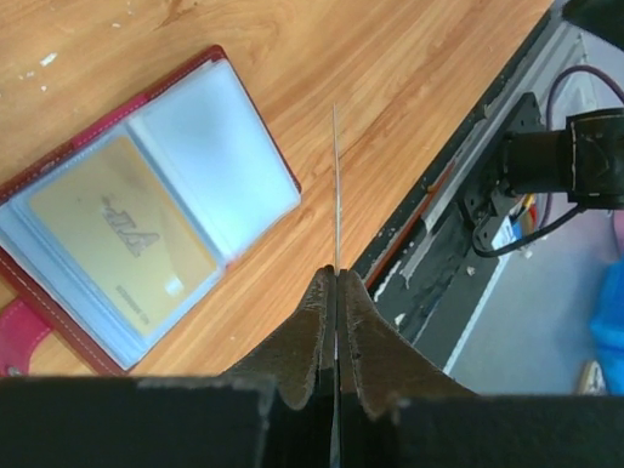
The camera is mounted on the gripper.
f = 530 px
If the card holder at x=180, y=126 and the gold card at x=106, y=206 were moved into a crowded drawer, which would need the smaller clear patch, the gold card at x=106, y=206 or the card holder at x=180, y=126? -> the gold card
To drag the gold card at x=106, y=206 away from the centre of the photo, which way should it be pulled, left or right? -> left
